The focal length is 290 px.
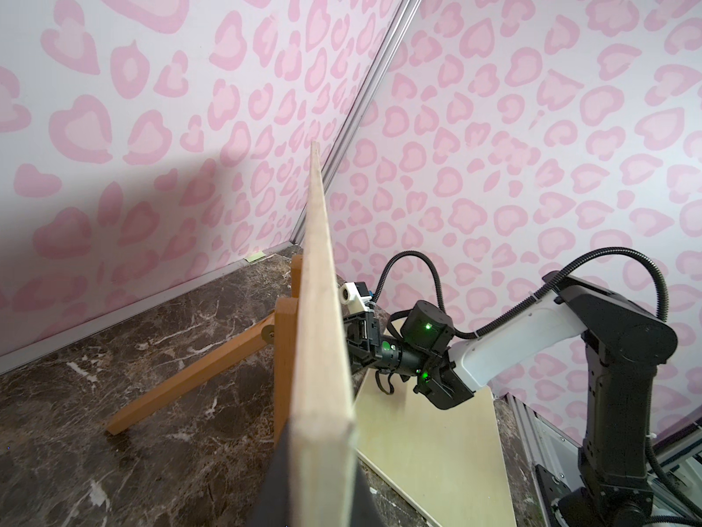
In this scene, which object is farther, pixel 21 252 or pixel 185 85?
pixel 185 85

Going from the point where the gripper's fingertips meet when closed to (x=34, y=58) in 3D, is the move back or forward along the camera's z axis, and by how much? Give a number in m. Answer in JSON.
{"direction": "forward", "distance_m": 0.106}

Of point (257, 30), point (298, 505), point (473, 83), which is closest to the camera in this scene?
point (298, 505)

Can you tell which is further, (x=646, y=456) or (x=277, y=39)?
(x=646, y=456)

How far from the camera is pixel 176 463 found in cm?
29.5

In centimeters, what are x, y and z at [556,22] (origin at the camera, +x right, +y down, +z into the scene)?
(41.5, -46.2, 66.1)

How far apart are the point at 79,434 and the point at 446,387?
488mm

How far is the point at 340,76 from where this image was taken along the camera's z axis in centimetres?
66.6

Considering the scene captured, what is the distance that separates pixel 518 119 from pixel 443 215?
24.8cm

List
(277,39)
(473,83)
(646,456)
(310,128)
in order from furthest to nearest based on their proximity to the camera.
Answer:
(473,83), (310,128), (646,456), (277,39)

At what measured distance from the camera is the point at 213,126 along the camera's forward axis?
15.89 inches

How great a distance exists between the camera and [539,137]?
2.351 ft

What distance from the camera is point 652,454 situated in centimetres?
47.2

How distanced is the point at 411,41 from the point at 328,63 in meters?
0.266

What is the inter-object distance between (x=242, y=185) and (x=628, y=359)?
62.3 cm

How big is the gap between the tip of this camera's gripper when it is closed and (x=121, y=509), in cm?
29.5

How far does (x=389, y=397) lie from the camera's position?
1.859 feet

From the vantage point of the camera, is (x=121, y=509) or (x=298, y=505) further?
(x=121, y=509)

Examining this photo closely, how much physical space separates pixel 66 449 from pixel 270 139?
1.652 feet

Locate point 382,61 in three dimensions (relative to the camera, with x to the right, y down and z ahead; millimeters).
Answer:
(75, -471, 748)

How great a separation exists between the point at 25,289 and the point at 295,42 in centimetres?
48.4

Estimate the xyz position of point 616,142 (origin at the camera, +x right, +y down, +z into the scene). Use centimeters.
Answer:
(54.3, -23.5, 68.7)

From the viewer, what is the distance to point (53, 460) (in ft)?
0.785

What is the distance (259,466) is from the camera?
1.129 feet

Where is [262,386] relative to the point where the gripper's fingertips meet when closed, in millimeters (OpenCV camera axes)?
(-122, 123, 336)

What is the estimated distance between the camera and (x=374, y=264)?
899mm

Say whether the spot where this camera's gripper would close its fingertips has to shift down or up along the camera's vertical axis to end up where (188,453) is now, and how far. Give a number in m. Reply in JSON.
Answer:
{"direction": "down", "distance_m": 0.149}
